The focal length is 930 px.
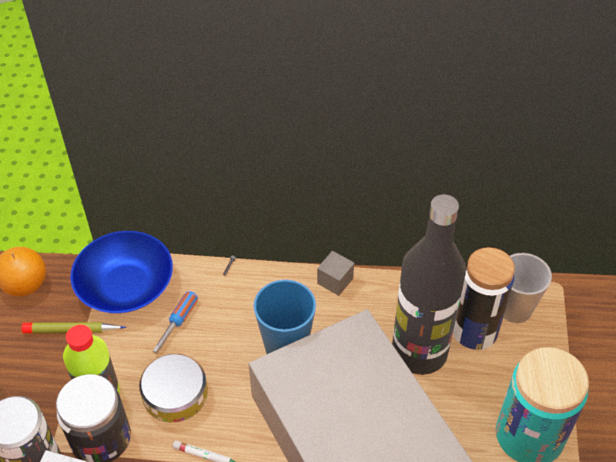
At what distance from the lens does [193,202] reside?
5.919 ft

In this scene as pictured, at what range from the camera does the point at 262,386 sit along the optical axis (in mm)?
1122

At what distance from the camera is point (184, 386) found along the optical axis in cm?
118.0

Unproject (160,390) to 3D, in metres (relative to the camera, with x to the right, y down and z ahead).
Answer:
(-0.186, 0.200, 1.177)

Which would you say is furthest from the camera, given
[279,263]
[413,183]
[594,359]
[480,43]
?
[413,183]

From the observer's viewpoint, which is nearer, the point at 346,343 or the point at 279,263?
the point at 346,343

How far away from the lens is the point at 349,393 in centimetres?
111.6

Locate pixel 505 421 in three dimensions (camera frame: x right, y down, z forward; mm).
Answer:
(237, 228, 1120)

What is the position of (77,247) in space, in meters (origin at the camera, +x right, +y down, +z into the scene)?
(-0.574, 0.041, 2.327)

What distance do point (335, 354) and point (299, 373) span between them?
51 mm

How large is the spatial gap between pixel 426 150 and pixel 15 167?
4.263ft

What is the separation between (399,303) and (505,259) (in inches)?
5.60

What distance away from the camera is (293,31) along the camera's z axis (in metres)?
1.47

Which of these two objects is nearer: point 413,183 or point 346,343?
point 346,343

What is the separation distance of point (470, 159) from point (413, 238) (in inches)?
9.69

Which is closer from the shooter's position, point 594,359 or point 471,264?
point 471,264

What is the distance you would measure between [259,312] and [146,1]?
54.8 centimetres

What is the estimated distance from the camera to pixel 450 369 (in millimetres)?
1235

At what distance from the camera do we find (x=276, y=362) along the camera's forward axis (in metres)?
1.14

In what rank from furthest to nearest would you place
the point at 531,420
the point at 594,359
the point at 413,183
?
the point at 413,183 → the point at 594,359 → the point at 531,420

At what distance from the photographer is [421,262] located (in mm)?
1074

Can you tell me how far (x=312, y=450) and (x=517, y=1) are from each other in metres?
0.75

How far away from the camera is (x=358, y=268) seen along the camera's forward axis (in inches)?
52.69
